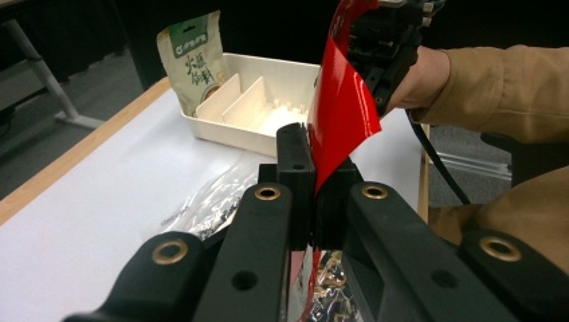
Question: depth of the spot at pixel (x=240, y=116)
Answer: The range from the camera to the spot at pixel (x=240, y=116) is 47.4 cm.

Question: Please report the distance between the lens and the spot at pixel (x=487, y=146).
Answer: From the viewpoint of this photo, the spot at pixel (x=487, y=146) is 142.9 cm away.

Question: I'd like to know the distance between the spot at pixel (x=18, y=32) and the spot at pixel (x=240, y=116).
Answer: The direct distance between the spot at pixel (x=18, y=32) and the spot at pixel (x=240, y=116) works out to 159.8 cm.

